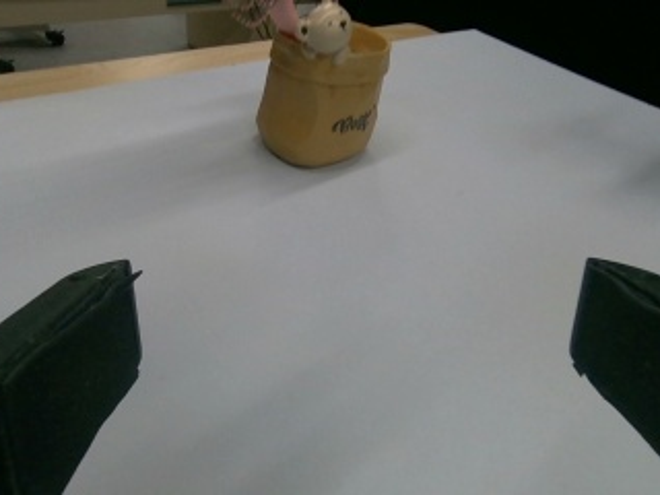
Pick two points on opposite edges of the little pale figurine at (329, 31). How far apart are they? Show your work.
True span ≈ 2.9 cm
Endpoints: (300, 28), (351, 34)
Span in the image = sqrt((351 - 300)^2 + (34 - 28)^2) = 51 px
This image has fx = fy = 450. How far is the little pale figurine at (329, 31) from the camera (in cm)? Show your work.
Distance from the camera = focal length * true span / span in the image = 450 * 2.9 / 51 = 25.6 cm
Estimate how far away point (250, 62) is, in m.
0.44
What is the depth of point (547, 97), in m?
0.48
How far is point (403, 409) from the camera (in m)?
0.19
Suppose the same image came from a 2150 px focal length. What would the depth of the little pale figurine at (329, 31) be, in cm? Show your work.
Distance from the camera = focal length * true span / span in the image = 2150 * 2.9 / 51 = 122.3 cm
